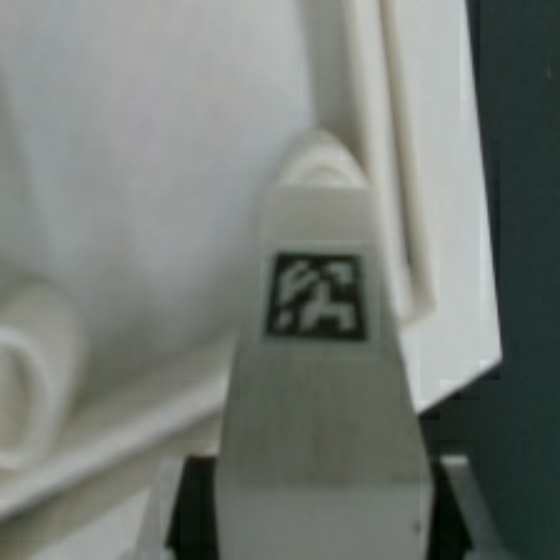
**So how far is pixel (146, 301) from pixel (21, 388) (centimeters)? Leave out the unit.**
5.1

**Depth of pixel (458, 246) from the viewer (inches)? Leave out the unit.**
5.3

